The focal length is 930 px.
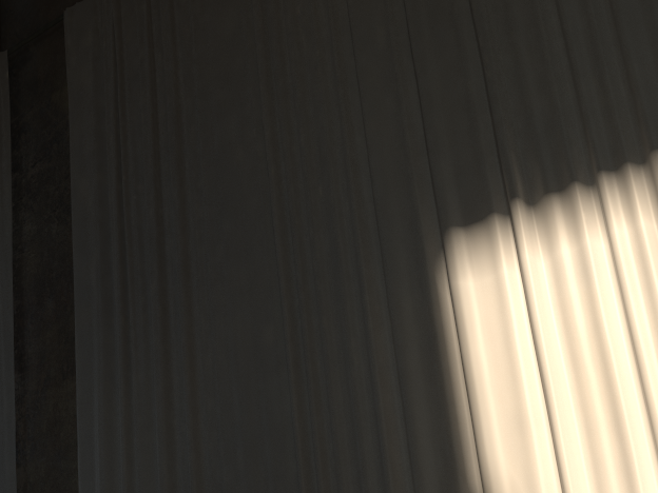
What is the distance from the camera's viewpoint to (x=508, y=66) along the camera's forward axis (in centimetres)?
732

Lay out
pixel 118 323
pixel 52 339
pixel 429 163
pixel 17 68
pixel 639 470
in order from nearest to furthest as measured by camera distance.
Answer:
pixel 639 470
pixel 429 163
pixel 118 323
pixel 52 339
pixel 17 68

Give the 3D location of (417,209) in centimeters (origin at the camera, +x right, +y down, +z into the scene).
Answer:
(69, -29, 733)

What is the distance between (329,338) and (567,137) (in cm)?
239

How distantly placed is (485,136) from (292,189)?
1812 mm

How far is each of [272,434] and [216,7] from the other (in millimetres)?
4311

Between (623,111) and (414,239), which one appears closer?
(623,111)

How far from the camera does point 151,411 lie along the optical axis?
8441 millimetres

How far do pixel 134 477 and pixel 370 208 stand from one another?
10.7ft

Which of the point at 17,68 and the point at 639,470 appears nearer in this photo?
the point at 639,470

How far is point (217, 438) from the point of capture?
25.8 ft

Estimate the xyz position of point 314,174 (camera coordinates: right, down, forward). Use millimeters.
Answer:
(-117, -604, 8110)

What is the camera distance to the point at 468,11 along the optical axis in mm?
7693

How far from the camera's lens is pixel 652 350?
593 centimetres

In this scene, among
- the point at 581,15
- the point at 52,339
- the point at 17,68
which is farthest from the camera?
the point at 17,68

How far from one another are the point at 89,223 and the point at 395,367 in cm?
406

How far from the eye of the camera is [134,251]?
9.15m

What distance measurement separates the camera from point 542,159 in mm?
6840

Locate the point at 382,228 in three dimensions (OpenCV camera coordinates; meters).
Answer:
(0.42, -0.14, 7.46)

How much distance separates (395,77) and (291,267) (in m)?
1.78

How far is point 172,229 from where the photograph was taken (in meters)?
8.98

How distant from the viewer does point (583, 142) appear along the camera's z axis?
677 centimetres

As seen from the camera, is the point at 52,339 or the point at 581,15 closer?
the point at 581,15
